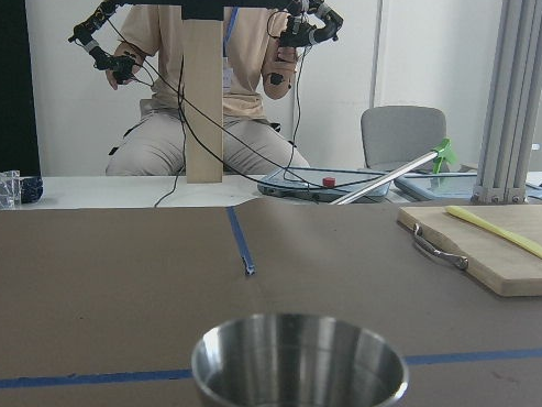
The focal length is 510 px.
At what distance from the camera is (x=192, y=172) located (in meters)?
1.300

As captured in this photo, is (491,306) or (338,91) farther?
(338,91)

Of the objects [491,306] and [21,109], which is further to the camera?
[21,109]

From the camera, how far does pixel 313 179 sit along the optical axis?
1.239 meters

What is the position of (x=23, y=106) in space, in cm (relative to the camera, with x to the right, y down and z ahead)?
(-112.8, -44.4, 229.6)

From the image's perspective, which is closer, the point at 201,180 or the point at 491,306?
the point at 491,306

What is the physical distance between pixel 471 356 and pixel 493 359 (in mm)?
14

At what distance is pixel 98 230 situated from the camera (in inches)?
23.53

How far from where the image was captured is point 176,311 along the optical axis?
40.9 centimetres

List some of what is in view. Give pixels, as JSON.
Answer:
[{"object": "steel jigger", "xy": [298, 391]}]

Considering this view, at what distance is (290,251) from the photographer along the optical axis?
552 mm

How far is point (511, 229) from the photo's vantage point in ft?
1.948

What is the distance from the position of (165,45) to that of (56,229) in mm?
1199

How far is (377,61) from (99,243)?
2.363 metres

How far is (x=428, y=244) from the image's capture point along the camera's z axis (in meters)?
0.555

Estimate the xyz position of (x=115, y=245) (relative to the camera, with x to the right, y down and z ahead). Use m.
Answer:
(-0.169, 0.046, 0.550)

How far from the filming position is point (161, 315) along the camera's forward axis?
0.402 meters

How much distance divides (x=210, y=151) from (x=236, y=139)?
1.400 ft
